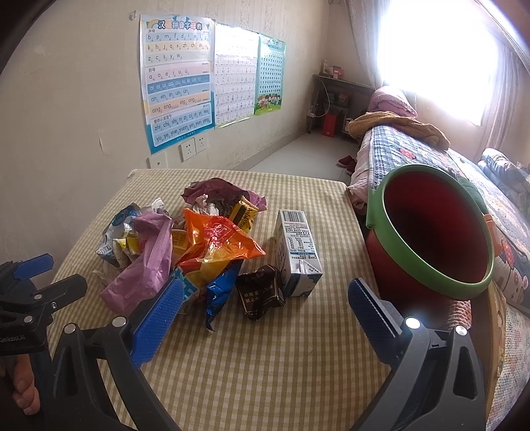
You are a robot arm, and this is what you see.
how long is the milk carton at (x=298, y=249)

approximately 0.121m

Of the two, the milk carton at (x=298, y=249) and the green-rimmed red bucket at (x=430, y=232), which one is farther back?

the green-rimmed red bucket

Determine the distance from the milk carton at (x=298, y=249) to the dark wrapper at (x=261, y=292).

approximately 0.066m

